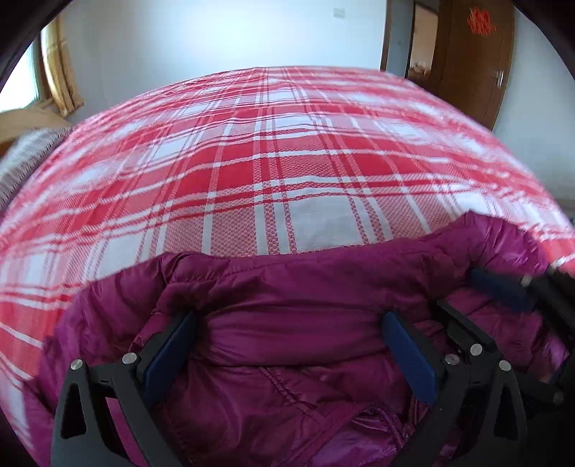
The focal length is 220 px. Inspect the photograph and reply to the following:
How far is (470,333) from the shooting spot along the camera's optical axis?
0.08 meters

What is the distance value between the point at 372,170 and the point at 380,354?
147mm

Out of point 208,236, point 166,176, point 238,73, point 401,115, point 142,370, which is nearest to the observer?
point 142,370

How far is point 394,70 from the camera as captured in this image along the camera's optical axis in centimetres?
244.2

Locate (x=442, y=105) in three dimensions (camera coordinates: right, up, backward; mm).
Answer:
(432, 399, -415)

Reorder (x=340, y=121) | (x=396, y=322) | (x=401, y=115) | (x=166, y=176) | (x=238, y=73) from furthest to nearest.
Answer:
1. (x=238, y=73)
2. (x=401, y=115)
3. (x=340, y=121)
4. (x=166, y=176)
5. (x=396, y=322)

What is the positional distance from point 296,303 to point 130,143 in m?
0.36

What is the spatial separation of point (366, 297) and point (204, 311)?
0.257 feet

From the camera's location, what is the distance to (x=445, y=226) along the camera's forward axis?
13.2cm

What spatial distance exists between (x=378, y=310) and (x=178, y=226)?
5.53 inches

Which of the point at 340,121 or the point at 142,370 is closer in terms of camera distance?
the point at 142,370

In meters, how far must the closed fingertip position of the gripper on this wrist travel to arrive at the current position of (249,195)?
0.08

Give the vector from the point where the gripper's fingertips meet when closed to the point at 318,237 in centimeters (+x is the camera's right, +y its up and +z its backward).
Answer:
(1.8, 4.1, -0.4)

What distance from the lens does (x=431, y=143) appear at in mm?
234

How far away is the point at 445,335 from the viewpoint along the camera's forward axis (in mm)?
94

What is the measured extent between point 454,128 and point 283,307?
1.541ft

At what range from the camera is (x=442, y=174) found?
184mm

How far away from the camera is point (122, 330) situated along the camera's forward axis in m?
0.09

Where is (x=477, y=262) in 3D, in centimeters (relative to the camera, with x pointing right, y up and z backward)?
(12.7, -1.0, -11.0)

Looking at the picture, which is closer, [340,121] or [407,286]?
[407,286]

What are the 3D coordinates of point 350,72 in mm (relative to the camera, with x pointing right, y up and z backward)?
(223, 639, -603)

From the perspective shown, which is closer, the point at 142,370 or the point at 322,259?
the point at 142,370

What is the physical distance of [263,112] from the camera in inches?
10.74

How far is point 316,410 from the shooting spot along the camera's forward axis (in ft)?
0.24

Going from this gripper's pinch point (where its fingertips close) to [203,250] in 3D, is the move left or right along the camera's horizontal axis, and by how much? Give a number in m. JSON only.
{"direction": "left", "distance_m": 0.054}

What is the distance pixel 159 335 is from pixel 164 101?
0.60 metres

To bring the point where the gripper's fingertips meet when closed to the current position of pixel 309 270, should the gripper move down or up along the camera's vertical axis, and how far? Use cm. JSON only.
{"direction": "up", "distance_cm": 2.4}
